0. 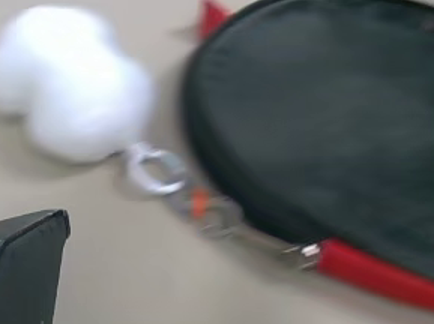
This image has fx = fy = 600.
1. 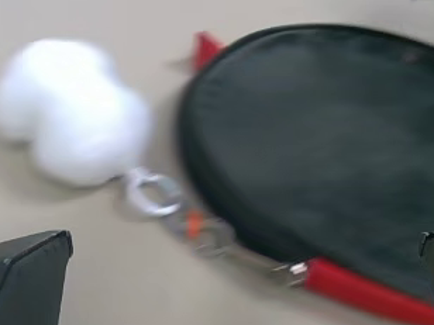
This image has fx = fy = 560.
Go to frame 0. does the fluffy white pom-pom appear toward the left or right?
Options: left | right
left
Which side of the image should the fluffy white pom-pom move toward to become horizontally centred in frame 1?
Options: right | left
right
